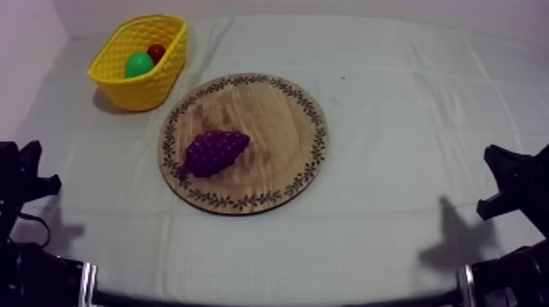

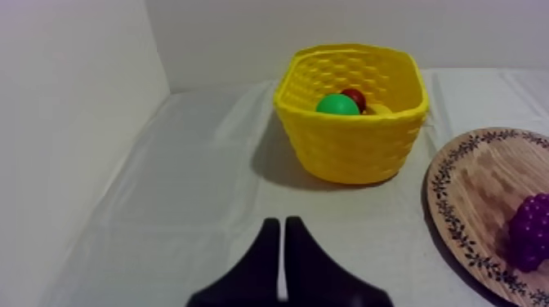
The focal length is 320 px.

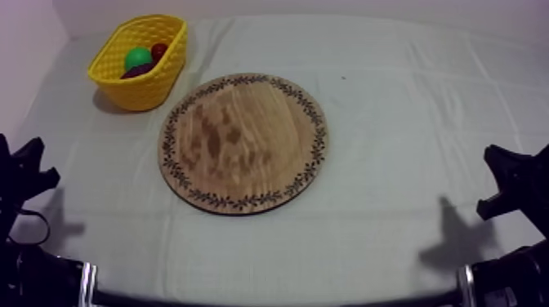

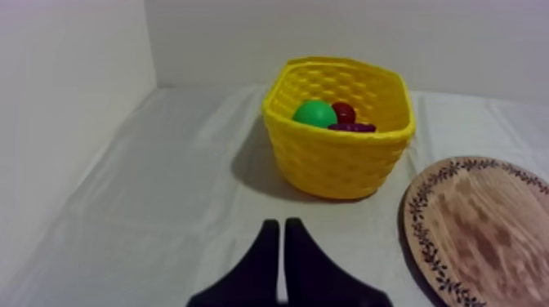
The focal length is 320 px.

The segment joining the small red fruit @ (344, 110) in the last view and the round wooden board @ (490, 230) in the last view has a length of 29 centimeters.
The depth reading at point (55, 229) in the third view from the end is 37 centimeters.
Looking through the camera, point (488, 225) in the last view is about 32 centimeters away.
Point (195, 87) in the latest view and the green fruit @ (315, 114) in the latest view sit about 38 centimeters from each other.
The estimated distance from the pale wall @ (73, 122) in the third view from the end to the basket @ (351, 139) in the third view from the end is 41 centimeters.
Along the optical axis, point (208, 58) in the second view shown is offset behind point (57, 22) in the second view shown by 34 centimeters.
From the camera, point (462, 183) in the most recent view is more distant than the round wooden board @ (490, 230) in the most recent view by 7 centimeters.
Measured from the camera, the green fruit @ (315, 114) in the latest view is 45 centimeters away.
